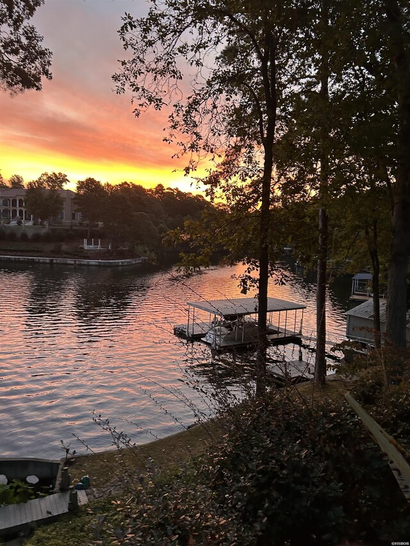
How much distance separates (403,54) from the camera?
9.51 metres

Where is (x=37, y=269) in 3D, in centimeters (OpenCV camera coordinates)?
(-2746, -63, 6231)

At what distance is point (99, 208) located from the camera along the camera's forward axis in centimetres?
7981

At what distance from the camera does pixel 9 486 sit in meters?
8.78

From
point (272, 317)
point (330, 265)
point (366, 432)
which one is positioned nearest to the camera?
point (366, 432)

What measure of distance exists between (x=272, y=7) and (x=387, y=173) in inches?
261

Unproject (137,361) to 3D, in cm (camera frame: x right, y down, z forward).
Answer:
(-441, 576, 2478)

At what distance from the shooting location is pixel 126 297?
147 ft

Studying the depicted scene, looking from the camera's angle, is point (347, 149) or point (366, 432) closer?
point (366, 432)

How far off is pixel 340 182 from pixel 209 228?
4.22 meters

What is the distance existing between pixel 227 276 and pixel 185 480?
65395mm

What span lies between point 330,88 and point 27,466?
1413cm

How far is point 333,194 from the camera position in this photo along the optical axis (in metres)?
11.6

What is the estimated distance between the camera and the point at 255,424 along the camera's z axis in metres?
5.04

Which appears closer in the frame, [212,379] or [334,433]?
[334,433]

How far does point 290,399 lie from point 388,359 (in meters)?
2.94

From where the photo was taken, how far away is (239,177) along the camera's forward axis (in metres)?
10.4

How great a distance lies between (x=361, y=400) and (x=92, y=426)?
1326 cm

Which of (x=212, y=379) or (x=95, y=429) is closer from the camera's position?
(x=212, y=379)

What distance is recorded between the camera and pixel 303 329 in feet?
113

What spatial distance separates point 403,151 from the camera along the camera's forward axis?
9.55 m

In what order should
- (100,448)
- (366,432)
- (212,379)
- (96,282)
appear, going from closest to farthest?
(366,432) → (212,379) → (100,448) → (96,282)

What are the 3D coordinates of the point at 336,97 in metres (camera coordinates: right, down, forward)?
(3.63, -4.87, 10.54)
